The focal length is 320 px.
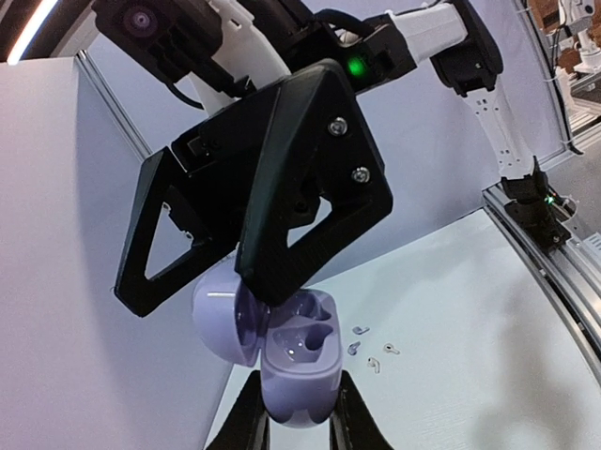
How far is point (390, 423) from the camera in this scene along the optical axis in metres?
0.40

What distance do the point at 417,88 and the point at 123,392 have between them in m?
0.88

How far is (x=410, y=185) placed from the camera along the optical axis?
2.521 ft

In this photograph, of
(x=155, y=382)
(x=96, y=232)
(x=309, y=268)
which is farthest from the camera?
(x=96, y=232)

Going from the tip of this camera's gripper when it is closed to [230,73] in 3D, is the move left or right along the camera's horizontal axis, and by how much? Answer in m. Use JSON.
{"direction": "left", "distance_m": 0.030}

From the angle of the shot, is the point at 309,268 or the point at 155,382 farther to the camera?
the point at 155,382

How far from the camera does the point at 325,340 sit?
0.255ft

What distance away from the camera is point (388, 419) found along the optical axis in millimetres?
409

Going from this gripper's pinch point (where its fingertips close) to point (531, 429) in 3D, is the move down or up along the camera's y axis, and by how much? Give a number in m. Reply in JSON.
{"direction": "down", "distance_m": 0.208}

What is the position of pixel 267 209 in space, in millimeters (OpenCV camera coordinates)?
(-8, -3, 83)

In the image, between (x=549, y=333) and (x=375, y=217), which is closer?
(x=375, y=217)

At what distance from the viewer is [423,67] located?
0.64 m

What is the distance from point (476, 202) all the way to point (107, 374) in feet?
3.06

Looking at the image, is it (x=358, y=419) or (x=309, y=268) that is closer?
(x=358, y=419)

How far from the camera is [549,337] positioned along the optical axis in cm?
34.5

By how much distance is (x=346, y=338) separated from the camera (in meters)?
0.62

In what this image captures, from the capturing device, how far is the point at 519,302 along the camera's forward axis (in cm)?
43.3

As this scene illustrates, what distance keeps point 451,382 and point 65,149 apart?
87.3 centimetres

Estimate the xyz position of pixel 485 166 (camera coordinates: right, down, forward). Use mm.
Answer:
(478, -138, 713)

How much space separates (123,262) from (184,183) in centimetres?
5.2

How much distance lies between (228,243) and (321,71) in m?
0.10

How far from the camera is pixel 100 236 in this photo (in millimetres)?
593

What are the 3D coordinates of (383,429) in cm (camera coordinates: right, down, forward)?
(12.8, 31.5, 39.7)

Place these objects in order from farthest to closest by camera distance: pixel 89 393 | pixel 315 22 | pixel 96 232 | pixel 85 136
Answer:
pixel 85 136 → pixel 96 232 → pixel 89 393 → pixel 315 22

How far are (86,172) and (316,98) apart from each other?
2.363ft

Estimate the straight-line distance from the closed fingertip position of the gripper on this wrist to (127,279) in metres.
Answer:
0.07

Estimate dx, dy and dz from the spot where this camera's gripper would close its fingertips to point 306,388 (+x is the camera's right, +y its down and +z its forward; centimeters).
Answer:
(0.2, -1.3, -2.5)
